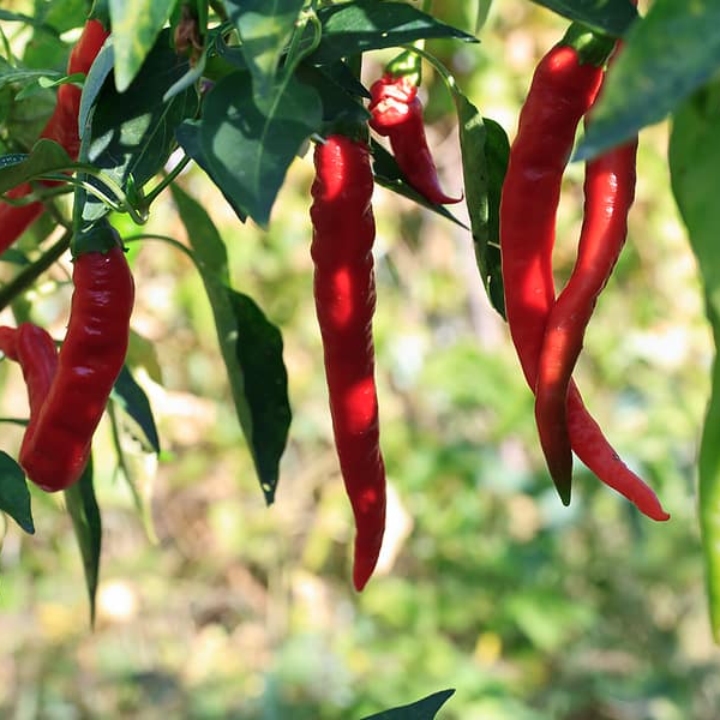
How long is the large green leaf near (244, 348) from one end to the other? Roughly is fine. 10 cm
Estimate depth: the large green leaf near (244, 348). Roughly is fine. 58 cm
